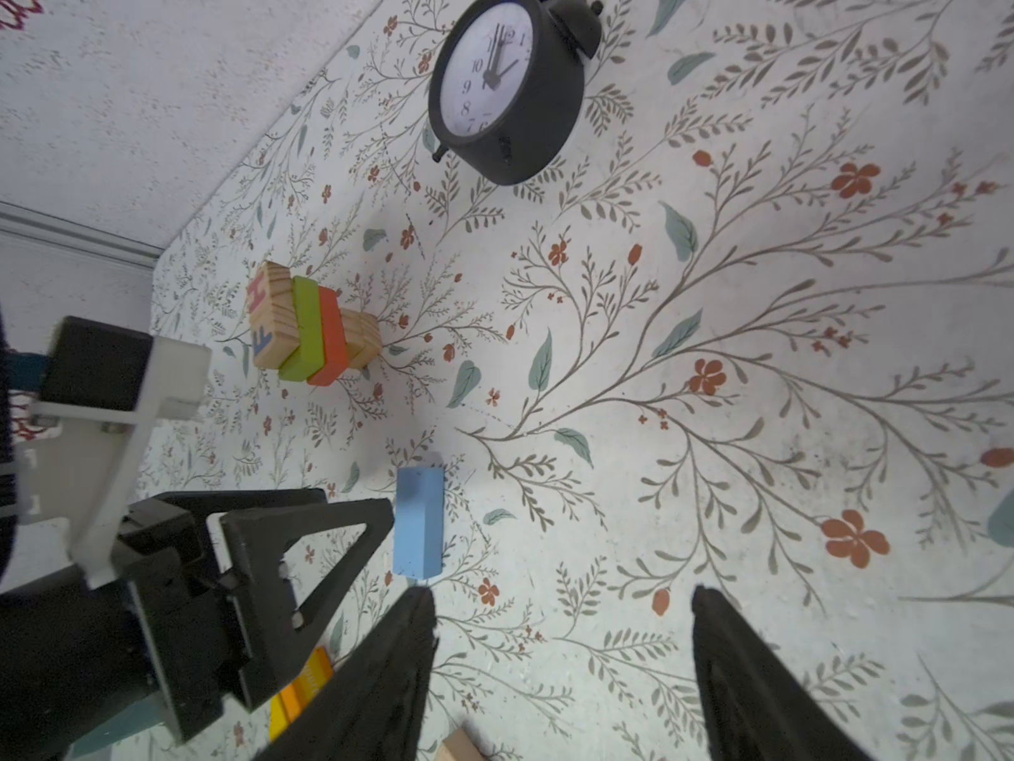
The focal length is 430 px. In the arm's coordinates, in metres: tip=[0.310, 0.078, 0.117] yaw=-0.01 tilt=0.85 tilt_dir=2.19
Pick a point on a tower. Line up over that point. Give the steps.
Tower: at (308, 330)
Spot straight below the gripper: (699, 538)
Offset right in the image ≈ -0.228 m
Offset up in the image ≈ 0.110 m
Image right, in the arm's axes = (cos(yaw), sin(yaw)) = (cos(-0.01), sin(-0.01)) = (1.000, -0.010)
Image up, in the arm's axes = (-sin(yaw), cos(yaw)) = (0.010, 1.000)
Move = offset right × image right + offset up × image up = -0.228 × (1.000, -0.010) + 0.110 × (0.010, 1.000) = (-0.227, 0.112) m
New position = tip + move = (0.310, 0.078) + (-0.227, 0.112) = (0.083, 0.190) m
Length of the move = √((-0.227)² + 0.112²) = 0.253 m
Already lined up (within 0.02 m)? 0.253 ≥ 0.02, so no
